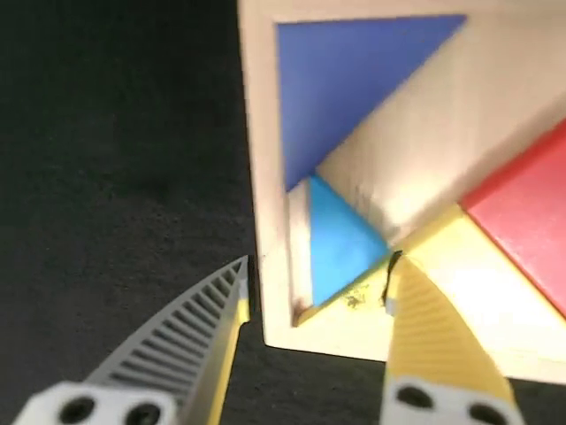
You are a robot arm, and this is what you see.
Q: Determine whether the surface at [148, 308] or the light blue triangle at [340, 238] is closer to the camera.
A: The light blue triangle at [340, 238]
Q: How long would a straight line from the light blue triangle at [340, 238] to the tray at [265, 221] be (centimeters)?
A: Approximately 2.6 centimetres
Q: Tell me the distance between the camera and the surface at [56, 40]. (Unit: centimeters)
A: Approximately 13.0 centimetres
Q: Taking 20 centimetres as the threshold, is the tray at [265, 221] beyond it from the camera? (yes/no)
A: No
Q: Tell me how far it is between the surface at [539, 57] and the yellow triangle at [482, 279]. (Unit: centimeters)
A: Approximately 6.5 centimetres
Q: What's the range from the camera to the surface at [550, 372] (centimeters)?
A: Approximately 13.6 centimetres
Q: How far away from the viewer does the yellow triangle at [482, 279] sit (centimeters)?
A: Approximately 12.7 centimetres
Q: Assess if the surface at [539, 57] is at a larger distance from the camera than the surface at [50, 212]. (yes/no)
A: No
